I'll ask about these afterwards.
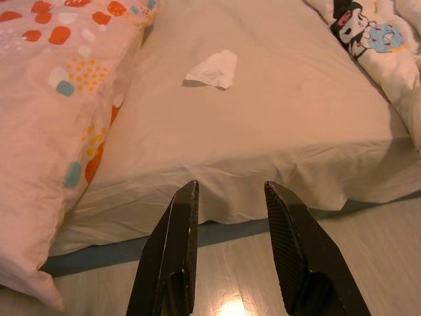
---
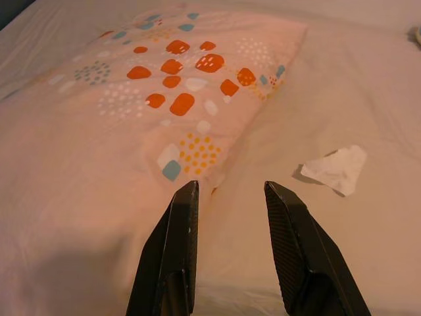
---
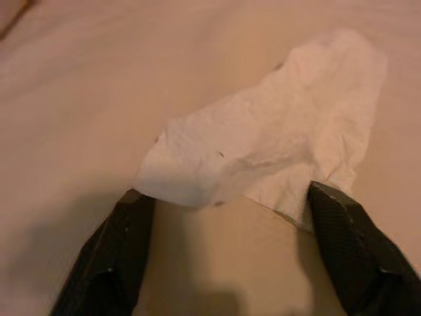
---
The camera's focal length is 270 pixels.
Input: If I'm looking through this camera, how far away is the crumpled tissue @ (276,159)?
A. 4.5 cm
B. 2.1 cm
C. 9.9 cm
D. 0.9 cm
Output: C. 9.9 cm
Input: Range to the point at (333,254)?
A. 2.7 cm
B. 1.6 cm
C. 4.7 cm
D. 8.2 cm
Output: D. 8.2 cm
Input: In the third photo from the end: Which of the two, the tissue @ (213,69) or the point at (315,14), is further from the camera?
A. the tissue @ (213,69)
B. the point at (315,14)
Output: B. the point at (315,14)
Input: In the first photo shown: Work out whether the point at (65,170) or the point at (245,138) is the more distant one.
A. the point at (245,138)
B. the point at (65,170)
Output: A. the point at (245,138)
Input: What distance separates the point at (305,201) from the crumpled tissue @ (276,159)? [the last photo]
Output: 1.9 cm.
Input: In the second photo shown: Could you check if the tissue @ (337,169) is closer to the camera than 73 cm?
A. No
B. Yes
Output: B. Yes
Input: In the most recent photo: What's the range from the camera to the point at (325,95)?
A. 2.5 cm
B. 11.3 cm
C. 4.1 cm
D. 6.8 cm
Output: B. 11.3 cm
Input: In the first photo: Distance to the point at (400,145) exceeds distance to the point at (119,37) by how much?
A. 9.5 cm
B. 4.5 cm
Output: A. 9.5 cm
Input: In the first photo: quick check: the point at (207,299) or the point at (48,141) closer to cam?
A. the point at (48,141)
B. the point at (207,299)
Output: A. the point at (48,141)
